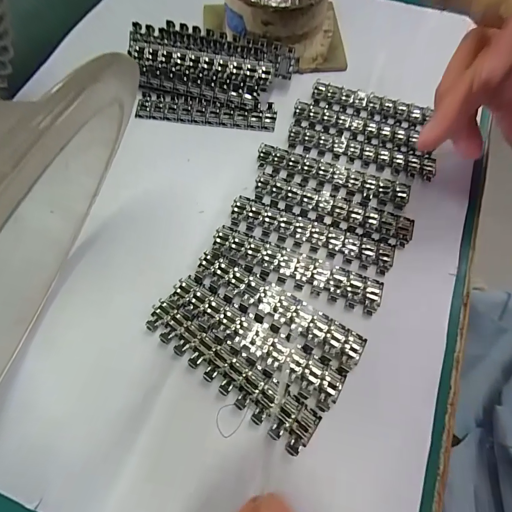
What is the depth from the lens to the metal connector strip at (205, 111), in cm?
23.7
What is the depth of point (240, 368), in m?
0.162
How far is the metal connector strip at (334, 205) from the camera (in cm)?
20.7
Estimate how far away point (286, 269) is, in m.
0.189
